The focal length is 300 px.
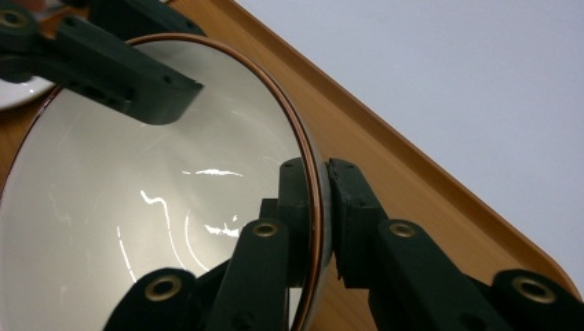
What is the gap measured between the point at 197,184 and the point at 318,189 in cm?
8.5

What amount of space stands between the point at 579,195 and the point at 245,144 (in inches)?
7.88

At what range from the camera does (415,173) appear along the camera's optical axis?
7.11 inches

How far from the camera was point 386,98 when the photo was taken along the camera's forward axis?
211 mm

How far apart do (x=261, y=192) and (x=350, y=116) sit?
0.092m

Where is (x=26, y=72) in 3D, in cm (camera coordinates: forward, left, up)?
(7.9, 7.0, 2.5)

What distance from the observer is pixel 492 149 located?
19.2 cm

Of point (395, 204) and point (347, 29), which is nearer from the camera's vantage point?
point (395, 204)

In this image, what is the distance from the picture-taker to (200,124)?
13.3 cm

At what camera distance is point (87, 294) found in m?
0.127

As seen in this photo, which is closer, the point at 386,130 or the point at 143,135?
the point at 143,135

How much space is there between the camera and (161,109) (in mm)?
92

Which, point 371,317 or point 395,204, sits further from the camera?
point 395,204

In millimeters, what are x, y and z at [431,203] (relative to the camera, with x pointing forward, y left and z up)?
(173, -81, -22)

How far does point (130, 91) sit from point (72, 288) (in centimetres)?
9.2

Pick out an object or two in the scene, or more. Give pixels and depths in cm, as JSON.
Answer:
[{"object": "bowl", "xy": [138, 207], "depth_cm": 14.4}]

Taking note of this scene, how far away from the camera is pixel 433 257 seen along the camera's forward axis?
6.1cm

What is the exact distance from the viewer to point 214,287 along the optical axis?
0.210ft
